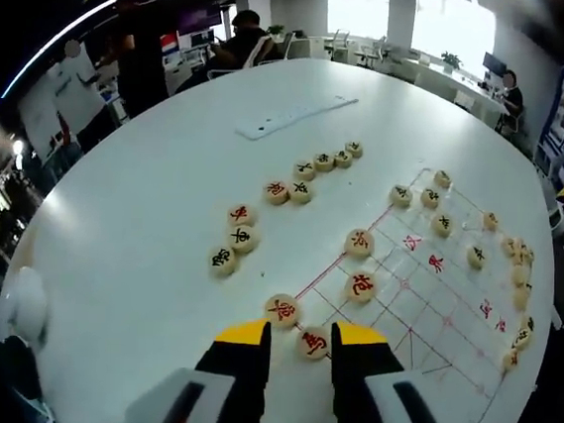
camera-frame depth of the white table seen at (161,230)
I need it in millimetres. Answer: 222 mm
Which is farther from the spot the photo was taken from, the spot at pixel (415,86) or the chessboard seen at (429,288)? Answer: The spot at pixel (415,86)
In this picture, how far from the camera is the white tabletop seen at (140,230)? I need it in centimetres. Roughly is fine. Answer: 23 cm
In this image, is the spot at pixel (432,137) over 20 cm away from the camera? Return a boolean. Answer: True
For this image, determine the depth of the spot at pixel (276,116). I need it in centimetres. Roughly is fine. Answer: 37 cm
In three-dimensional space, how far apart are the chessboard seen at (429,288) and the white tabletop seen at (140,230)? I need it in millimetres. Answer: 336 mm
